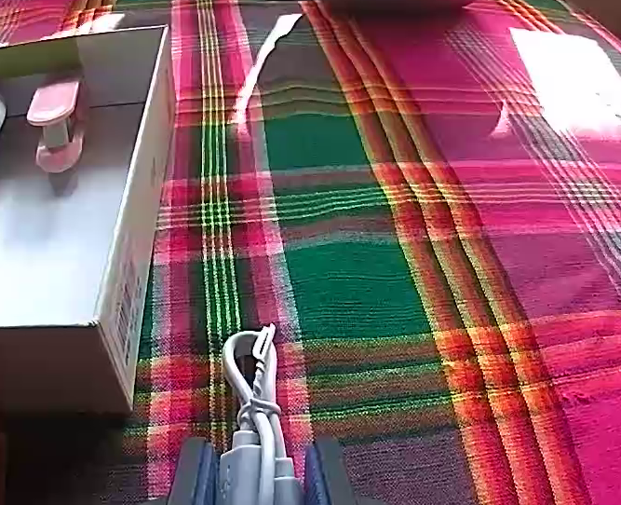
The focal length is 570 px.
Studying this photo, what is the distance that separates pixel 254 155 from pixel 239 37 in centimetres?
10.8

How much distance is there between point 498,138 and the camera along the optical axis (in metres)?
0.230

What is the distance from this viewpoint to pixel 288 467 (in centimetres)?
11.4

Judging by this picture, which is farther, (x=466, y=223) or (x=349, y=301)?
(x=466, y=223)

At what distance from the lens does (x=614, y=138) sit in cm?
24.2

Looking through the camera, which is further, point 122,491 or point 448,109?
point 448,109

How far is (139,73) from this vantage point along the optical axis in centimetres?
21.8

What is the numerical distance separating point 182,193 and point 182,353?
67mm

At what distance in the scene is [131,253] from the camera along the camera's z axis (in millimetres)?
138

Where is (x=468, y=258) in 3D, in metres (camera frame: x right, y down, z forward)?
(0.050, 0.001, 0.177)

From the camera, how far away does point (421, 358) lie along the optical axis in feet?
0.488

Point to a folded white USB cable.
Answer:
[257,433]

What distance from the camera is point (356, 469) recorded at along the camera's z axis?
12.6 centimetres

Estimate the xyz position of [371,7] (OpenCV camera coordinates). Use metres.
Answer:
(0.038, -0.142, 0.311)

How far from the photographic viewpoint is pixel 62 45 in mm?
205

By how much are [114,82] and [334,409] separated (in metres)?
0.162

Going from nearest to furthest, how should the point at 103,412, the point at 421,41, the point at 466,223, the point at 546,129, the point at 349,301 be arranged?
the point at 103,412, the point at 349,301, the point at 466,223, the point at 546,129, the point at 421,41
